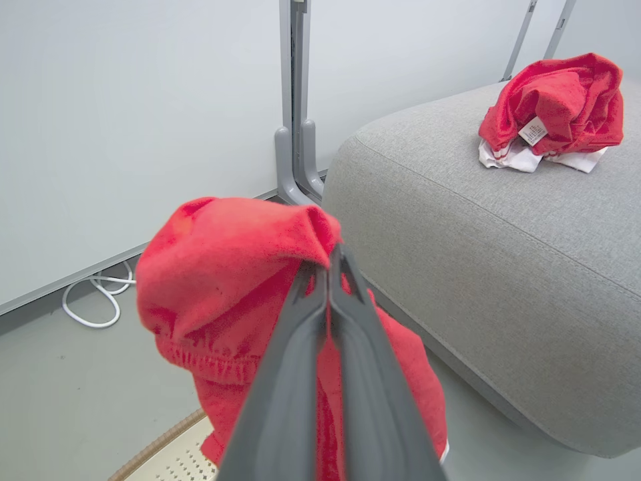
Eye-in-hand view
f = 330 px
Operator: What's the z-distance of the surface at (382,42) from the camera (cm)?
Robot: Roughly 80.1 cm
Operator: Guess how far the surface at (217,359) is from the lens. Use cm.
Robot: Roughly 11.6 cm
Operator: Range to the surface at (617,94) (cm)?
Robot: Roughly 35.8 cm
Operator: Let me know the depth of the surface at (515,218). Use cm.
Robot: Roughly 35.7 cm
